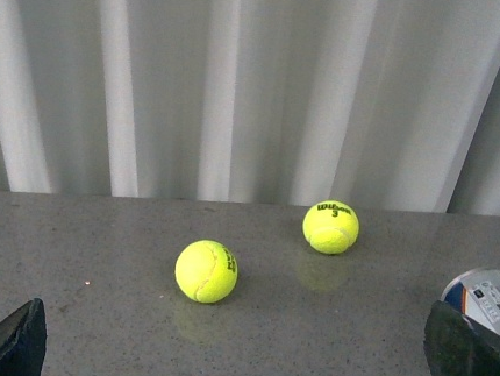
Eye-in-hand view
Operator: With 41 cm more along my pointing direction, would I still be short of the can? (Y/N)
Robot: N
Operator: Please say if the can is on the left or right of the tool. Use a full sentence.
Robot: To bring the tool in line with the can, nudge it right.
